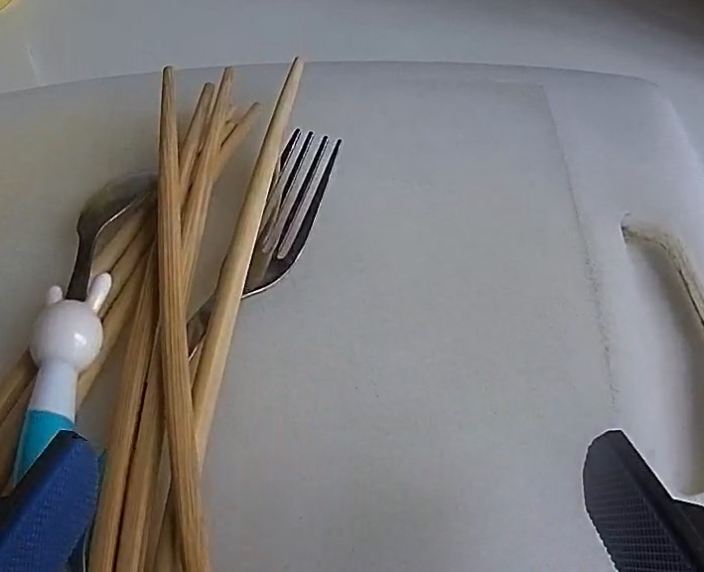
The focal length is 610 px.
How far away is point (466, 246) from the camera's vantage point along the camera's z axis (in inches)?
7.49

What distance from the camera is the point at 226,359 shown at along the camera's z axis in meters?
0.17

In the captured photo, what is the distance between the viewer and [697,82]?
0.26 m

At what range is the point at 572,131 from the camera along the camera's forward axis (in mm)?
221

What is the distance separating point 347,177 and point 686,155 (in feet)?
0.44

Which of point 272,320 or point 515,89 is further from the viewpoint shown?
point 515,89

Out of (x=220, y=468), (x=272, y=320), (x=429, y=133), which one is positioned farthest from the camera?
(x=429, y=133)

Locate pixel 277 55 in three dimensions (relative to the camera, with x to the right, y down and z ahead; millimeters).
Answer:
(-36, -112, 281)

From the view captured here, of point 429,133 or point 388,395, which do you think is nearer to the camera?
point 388,395

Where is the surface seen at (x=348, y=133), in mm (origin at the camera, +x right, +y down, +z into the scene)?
(-1, -57, 224)

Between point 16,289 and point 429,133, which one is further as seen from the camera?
point 429,133

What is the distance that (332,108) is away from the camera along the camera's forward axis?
23.4 centimetres

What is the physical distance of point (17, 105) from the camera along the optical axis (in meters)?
0.26

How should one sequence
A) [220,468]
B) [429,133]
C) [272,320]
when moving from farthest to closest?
[429,133]
[272,320]
[220,468]

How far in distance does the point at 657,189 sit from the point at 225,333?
159mm

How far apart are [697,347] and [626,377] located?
0.03 meters

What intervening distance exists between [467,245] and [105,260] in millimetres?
111

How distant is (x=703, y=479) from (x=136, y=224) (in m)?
0.18

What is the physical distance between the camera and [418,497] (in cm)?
14.5

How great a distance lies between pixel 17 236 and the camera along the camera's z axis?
20.5 centimetres

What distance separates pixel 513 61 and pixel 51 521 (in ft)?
0.87

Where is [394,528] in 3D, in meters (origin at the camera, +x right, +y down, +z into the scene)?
(0.011, 0.059, 0.141)

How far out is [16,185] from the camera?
22.3 cm
